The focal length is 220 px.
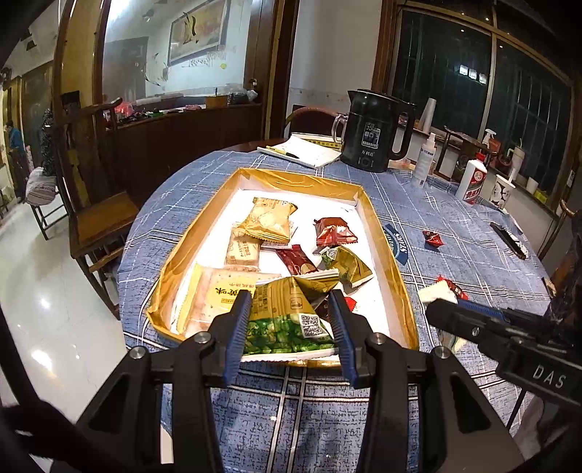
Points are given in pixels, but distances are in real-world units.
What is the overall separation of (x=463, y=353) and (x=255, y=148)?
2.371 feet

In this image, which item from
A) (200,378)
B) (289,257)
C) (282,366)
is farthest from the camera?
(289,257)

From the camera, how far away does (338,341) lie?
88mm

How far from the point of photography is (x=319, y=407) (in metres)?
0.139

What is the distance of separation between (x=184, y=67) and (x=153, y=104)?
1.042ft

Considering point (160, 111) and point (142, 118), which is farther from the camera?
point (160, 111)

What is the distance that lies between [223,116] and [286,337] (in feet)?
5.158

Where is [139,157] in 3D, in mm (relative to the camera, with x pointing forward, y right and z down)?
(977, -821, -456)

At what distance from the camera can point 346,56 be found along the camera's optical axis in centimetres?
133.6

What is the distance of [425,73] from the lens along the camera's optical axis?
1125 mm

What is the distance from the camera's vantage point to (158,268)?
233mm

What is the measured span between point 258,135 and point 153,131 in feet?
2.979

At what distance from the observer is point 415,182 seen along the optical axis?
1.845 ft

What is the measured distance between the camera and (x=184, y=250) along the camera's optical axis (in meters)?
0.220

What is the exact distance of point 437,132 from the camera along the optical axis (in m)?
1.268

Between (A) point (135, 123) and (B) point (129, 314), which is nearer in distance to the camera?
(B) point (129, 314)

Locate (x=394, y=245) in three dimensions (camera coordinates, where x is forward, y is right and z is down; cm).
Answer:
(32.5, 16.7, 0.9)
